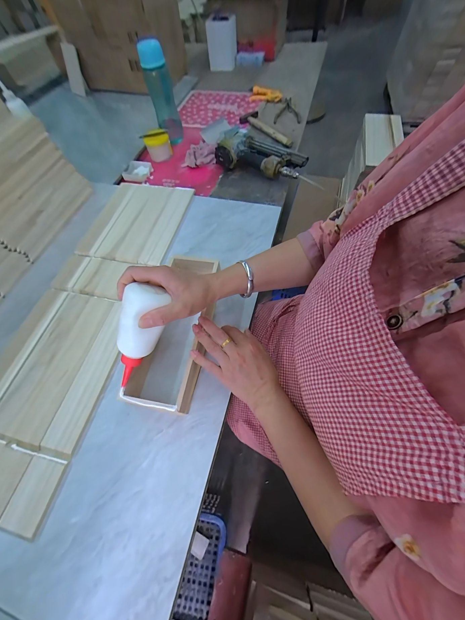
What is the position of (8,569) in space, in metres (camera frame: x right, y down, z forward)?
(-0.295, 0.342, 0.300)

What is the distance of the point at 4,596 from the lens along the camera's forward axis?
28.9 cm

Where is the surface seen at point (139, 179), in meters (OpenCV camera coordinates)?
(-0.295, -0.414, 0.722)

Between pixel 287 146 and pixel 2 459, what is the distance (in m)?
0.99

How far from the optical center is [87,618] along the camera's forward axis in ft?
0.91

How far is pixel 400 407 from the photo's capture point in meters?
0.15

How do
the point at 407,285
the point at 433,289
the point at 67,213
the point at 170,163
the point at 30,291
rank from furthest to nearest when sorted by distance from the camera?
the point at 170,163 > the point at 67,213 > the point at 30,291 > the point at 407,285 > the point at 433,289

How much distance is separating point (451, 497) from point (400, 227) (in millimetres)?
185

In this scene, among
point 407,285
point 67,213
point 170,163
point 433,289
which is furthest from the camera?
point 170,163

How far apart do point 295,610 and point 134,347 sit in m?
0.50

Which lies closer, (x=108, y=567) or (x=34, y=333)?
(x=108, y=567)

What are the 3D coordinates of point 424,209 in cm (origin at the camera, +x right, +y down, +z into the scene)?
(15.1, -7.9, 18.0)

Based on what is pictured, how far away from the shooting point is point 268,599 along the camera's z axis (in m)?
0.37

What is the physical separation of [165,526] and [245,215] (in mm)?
620

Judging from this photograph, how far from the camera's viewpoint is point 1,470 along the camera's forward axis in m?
0.35

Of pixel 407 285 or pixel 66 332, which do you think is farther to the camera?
pixel 66 332

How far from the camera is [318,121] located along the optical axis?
2.08 meters

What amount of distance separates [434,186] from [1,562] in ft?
2.12

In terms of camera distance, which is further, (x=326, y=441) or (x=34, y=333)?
(x=34, y=333)

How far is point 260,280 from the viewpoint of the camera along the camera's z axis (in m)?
0.35

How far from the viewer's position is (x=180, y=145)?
2.598 ft

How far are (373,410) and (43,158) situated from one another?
0.78 metres

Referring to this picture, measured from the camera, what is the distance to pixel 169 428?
14.45 inches
